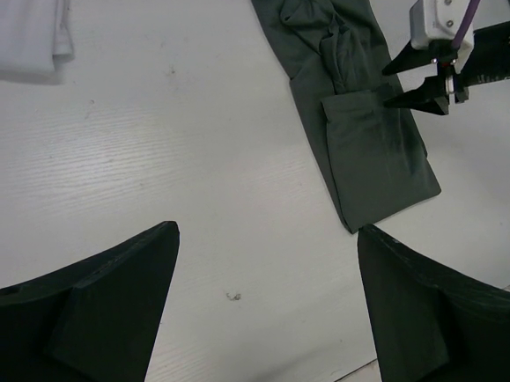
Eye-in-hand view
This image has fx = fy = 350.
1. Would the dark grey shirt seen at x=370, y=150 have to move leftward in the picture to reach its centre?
Yes.
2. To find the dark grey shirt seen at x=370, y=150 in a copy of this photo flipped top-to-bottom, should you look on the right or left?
Right.
